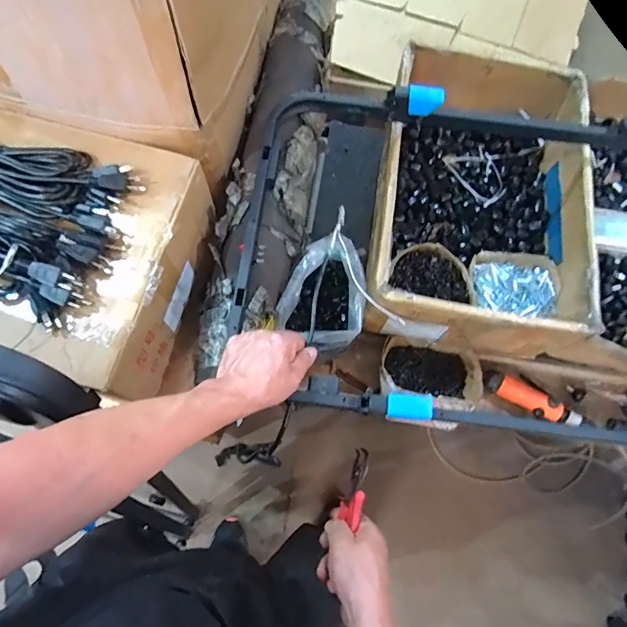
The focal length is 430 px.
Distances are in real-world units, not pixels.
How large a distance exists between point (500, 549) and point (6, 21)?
1.590m

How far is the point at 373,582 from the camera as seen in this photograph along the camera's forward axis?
458 millimetres

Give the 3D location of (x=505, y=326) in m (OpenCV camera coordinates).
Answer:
(0.296, 0.020, 0.662)

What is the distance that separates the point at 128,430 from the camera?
1.287ft

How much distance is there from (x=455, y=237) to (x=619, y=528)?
116.1cm

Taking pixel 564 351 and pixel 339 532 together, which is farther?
pixel 564 351

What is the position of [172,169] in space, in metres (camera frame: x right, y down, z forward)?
(-0.195, -0.199, 0.596)

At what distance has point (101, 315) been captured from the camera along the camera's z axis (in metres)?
0.527

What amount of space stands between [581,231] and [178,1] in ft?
2.271

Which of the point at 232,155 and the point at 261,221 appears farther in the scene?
the point at 232,155

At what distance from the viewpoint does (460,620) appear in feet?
4.167

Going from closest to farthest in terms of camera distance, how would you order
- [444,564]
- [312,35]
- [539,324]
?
1. [539,324]
2. [312,35]
3. [444,564]

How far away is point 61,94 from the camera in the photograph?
0.564 m

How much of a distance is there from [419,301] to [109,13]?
0.514 meters

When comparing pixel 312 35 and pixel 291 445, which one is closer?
pixel 312 35

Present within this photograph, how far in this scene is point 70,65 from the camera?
0.524 m

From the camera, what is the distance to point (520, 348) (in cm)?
74.6

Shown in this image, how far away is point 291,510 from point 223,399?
96.4cm

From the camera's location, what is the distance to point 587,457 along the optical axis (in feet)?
4.342

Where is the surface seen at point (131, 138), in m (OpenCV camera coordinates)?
(-0.257, -0.246, 0.606)

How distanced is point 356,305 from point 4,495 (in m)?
0.486

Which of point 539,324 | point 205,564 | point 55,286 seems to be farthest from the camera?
point 539,324

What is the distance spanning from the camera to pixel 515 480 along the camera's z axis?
1347mm
